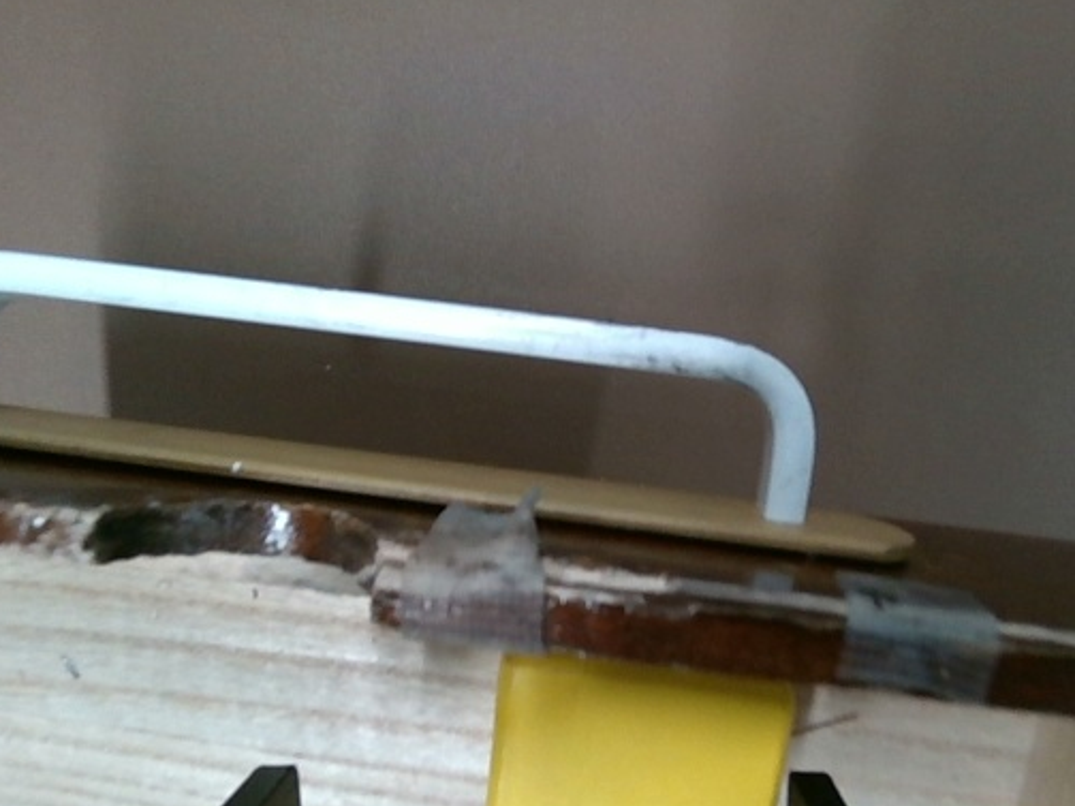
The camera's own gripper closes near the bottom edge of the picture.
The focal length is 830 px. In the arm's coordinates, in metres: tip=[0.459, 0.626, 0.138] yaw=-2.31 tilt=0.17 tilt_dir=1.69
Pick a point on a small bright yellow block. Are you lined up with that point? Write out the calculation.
Small bright yellow block: at (635, 775)
Going straight down, the gripper lands at: (551, 791)
Offset right in the picture ≈ 0.018 m
Offset up in the picture ≈ 0.014 m
Picture right, in the arm's axes = (cos(yaw), sin(yaw)) = (cos(-2.31), sin(-2.31)) = (-0.674, -0.739)
Picture up, in the arm's axes = (-sin(yaw), cos(yaw)) = (0.739, -0.674)
Move = offset right × picture right + offset up × picture up = 0.018 × (-0.674, -0.739) + 0.014 × (0.739, -0.674) = (-0.002, -0.023) m
New position = tip + move = (0.459, 0.626) + (-0.002, -0.023) = (0.457, 0.603) m
Length of the move = √((-0.002)² + (-0.023)²) = 0.023 m
Lined up (within 0.02 m)? 0.023 ≥ 0.02, so no
